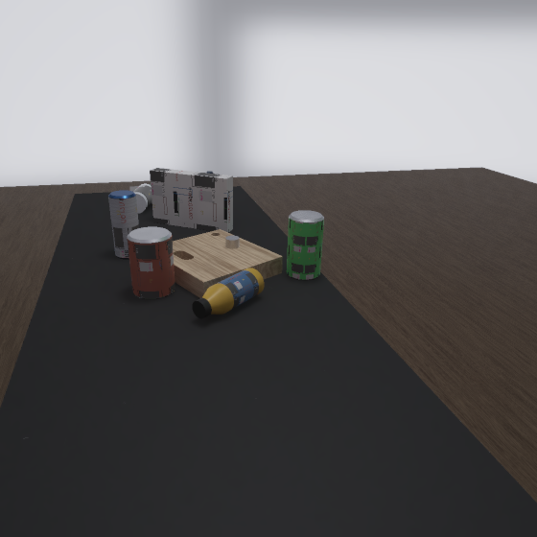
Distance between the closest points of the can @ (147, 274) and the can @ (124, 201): 12.5 cm
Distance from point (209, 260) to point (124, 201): 20.9 cm
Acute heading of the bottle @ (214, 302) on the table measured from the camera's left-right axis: 53°
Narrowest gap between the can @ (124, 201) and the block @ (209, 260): 4.1 cm
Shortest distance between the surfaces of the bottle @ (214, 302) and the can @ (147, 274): 8.1 cm
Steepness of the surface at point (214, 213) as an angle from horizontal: 90°
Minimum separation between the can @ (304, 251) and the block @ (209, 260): 0.9 cm
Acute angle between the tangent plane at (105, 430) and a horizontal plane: 0°
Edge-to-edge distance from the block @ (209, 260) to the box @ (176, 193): 7.2 cm
